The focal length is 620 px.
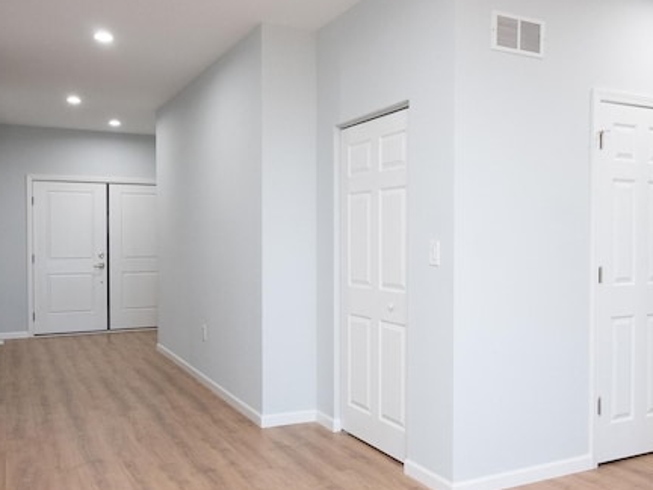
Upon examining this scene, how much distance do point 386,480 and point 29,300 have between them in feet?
22.0

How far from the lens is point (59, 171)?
28.3ft

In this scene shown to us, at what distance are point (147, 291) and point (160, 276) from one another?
6.57ft

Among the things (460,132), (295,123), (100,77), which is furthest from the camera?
(100,77)

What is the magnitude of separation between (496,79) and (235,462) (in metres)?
2.59

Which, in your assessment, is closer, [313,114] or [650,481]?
[650,481]

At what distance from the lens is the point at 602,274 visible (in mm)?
3473

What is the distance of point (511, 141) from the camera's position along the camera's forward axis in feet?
10.5

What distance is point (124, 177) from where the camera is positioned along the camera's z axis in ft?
29.5

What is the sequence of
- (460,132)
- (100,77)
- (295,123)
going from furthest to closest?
(100,77) > (295,123) > (460,132)

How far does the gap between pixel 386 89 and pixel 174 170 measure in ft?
11.9

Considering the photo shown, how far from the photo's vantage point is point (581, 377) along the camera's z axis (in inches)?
134

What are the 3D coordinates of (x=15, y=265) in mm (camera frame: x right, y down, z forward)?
(-4122, 274, 8412)

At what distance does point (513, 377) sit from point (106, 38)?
3766 mm

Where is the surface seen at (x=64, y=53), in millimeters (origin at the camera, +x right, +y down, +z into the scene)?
(-2128, -1553, 5157)

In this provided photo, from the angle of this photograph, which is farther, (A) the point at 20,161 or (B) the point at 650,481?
(A) the point at 20,161

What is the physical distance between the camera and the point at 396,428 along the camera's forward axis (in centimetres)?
361

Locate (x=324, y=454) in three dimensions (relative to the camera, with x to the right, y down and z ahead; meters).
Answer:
(-0.01, 1.27, 3.77)

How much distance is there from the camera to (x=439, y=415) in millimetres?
3160

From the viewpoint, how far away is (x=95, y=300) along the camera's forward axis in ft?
29.1

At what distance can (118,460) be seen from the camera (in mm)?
3722

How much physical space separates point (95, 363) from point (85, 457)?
3070mm
